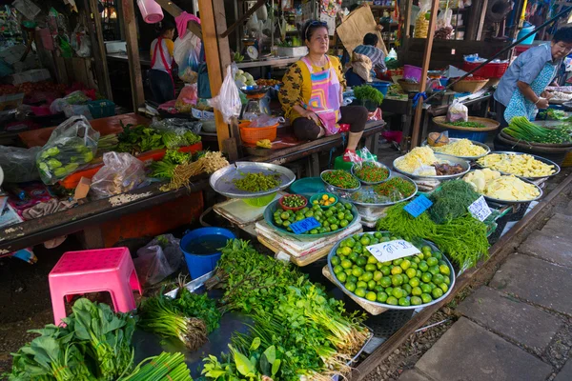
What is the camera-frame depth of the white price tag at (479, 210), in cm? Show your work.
Edge pixels: (473, 201), (486, 218)
Real size across the line of sight ≈ 18.8 cm
Size in pixels = √((486 − 473)² + (218 − 201)²) = 21 px
Focal length ≈ 340 px
Depth = focal length × real size / size in pixels = 340 × 18.8 / 21 = 304.4 cm
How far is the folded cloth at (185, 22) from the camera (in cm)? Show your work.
Edge pixels: (177, 34), (199, 18)
Real size across the line of sight ≈ 26.8 cm
Size in pixels = √((199 − 177)² + (34 − 18)²) = 27 px
Depth = focal length × real size / size in pixels = 340 × 26.8 / 27 = 337.5 cm
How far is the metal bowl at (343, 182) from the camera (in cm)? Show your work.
Edge pixels: (320, 175), (361, 185)
Real size across the line of sight ≈ 39.7 cm
Size in pixels = √((361 − 320)² + (185 − 175)²) = 42 px
Depth = focal length × real size / size in pixels = 340 × 39.7 / 42 = 321.4 cm
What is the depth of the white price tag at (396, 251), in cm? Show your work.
Edge pixels: (366, 247), (420, 252)
Real size across the line of sight ≈ 38.3 cm
Size in pixels = √((420 − 366)² + (252 − 247)²) = 54 px
Depth = focal length × real size / size in pixels = 340 × 38.3 / 54 = 241.1 cm
